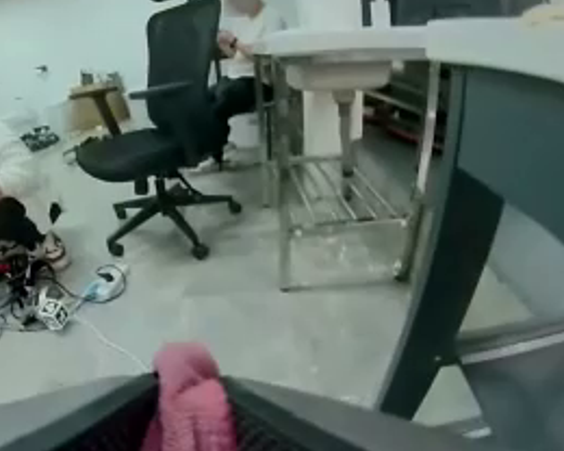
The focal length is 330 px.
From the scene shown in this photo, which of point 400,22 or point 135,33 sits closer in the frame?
point 400,22

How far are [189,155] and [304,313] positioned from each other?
26.81 inches

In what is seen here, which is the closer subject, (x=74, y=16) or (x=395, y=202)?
(x=395, y=202)

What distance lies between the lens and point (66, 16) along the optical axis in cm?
332.4

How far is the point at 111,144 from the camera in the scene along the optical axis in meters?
1.244

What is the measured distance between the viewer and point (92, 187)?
2015mm

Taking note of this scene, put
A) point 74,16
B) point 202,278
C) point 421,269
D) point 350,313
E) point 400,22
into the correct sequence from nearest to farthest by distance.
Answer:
1. point 421,269
2. point 350,313
3. point 202,278
4. point 400,22
5. point 74,16

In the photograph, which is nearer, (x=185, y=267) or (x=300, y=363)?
(x=300, y=363)

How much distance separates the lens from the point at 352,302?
1.071 m

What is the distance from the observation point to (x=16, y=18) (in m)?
3.132

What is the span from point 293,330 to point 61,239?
1.259 m

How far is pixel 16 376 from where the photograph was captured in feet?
2.373

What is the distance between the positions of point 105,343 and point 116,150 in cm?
74.1

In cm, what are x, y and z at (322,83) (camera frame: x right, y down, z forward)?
(11.9, -37.9, 85.8)

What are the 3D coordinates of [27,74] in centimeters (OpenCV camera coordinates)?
(-365.1, -230.1, 357.3)

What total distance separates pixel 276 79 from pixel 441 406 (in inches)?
34.88

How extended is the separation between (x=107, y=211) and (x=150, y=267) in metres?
0.696

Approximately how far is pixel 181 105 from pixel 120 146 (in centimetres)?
34.0

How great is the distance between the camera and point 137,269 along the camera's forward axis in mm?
1208

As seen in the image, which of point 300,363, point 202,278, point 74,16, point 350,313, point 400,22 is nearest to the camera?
point 300,363

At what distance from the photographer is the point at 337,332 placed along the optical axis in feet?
3.155

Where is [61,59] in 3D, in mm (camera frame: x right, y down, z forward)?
(-3014, -2427, 3607)

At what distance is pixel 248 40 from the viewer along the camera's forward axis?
1.777 meters
